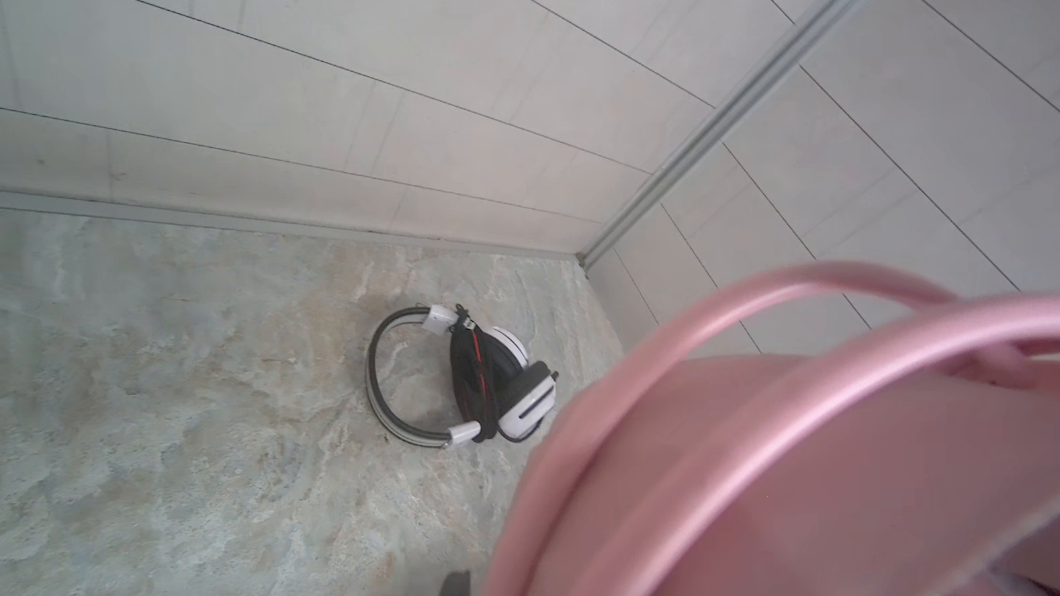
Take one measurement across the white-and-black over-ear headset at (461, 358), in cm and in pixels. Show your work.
Physical span ≈ 14.7 cm
Opposite edges: (461, 306), (461, 443)
Apparent span = 443 - 306 = 137 px
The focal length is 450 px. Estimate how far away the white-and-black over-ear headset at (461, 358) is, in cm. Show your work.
Distance = focal length * physical span / apparent span = 450 * 14.7 / 137 = 48.3 cm
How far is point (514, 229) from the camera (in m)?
0.824
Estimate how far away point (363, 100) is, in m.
0.514
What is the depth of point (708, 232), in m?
0.786
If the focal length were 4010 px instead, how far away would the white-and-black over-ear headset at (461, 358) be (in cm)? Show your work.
Distance = focal length * physical span / apparent span = 4010 * 14.7 / 137 = 430.3 cm
